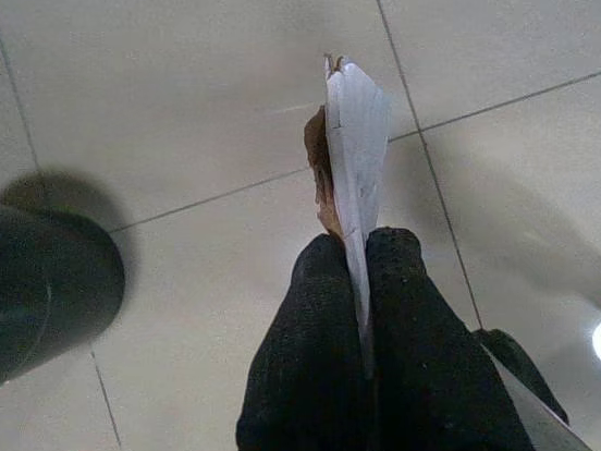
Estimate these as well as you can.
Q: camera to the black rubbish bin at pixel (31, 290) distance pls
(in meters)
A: 0.472 m
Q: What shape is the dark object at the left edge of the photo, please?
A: It looks rounded, like a cylinder.
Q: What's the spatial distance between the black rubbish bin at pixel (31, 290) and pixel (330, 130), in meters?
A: 0.492 m
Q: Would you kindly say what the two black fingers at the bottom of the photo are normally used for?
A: They are normally used for gripping and holding things.
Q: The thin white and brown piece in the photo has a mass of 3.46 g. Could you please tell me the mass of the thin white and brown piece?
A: Its mass is 3.46 g.
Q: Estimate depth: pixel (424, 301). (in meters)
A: 0.065 m
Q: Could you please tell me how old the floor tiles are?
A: I'm sorry, but the age of the floor tiles can't be told from this photo.
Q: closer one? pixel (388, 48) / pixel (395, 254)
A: pixel (395, 254)
